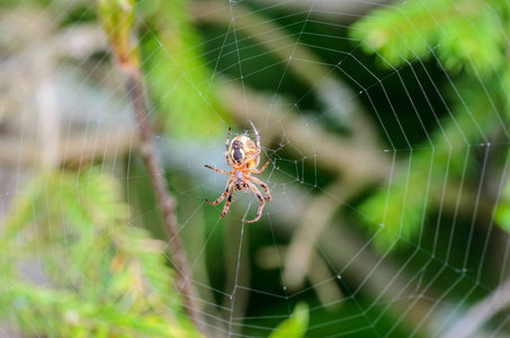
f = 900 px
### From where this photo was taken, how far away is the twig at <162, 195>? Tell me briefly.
0.25 meters or so.

